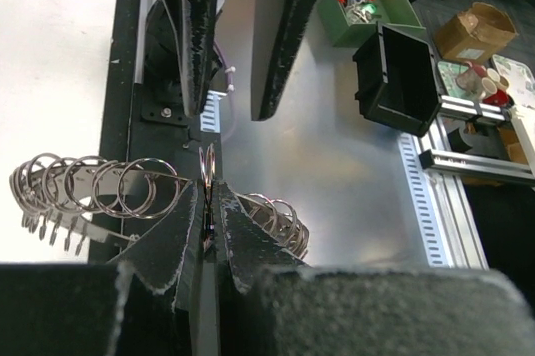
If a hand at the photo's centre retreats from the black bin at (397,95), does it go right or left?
left
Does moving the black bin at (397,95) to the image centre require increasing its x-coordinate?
no
